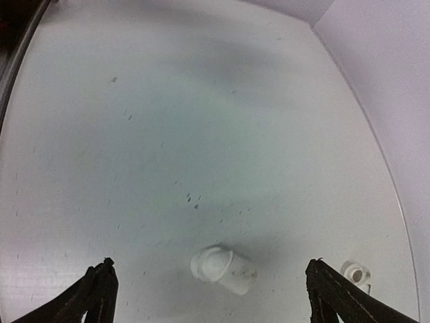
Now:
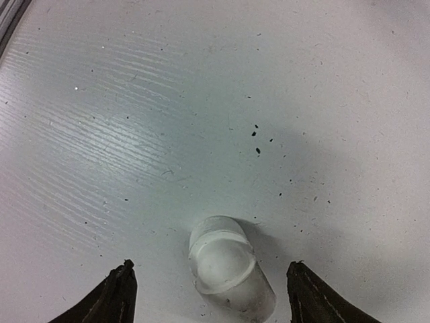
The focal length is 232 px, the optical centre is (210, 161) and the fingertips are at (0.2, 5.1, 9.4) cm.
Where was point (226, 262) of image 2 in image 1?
[219, 257]
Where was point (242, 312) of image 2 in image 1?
[243, 274]
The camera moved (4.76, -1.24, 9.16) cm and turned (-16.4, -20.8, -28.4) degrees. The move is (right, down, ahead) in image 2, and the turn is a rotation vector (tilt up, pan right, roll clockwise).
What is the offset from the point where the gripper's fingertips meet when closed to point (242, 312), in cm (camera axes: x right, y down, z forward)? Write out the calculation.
In image 1: (243, 274)
Lens distortion: too large to triangulate
Estimated depth: about 9.3 cm
Right of the camera: about 1.5 cm
Down from the camera: about 7.1 cm
From the fingertips = (right, down, depth) - fingertips = (1.5, 7.1, 9.3) - (0.2, 5.1, 9.4) = (1.3, 2.0, -0.1) cm
Is that point where the fingertips would close? maybe
